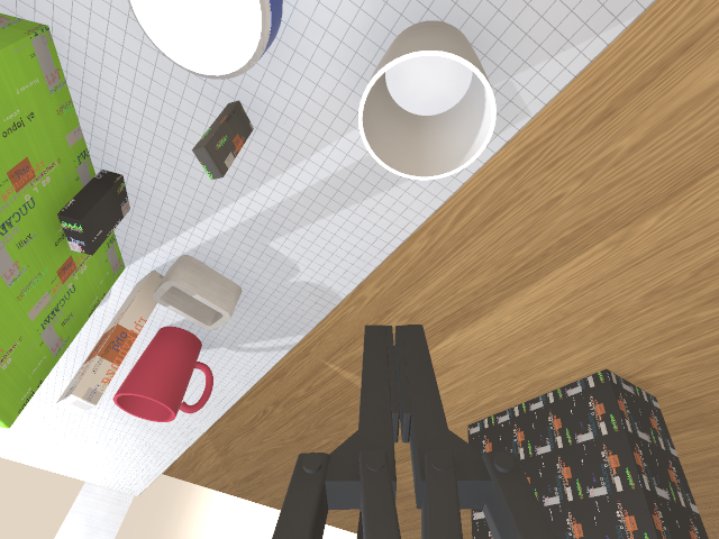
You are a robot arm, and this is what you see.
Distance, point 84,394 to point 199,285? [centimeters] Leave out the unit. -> 13.8
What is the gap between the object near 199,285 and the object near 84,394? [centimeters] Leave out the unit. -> 0.9
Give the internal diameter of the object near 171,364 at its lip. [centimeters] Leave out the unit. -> 6.6
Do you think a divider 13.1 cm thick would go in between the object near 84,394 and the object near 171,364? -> no
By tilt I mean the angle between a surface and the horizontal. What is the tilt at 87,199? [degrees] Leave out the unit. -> 90
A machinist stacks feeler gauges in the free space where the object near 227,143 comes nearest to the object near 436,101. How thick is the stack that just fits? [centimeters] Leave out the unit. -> 10.1
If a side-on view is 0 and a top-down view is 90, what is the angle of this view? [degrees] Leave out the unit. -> 43
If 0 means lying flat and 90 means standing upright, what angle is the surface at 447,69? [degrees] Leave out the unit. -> 0
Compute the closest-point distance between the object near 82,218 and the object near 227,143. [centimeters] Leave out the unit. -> 13.3
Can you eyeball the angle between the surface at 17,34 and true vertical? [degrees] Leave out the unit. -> 0
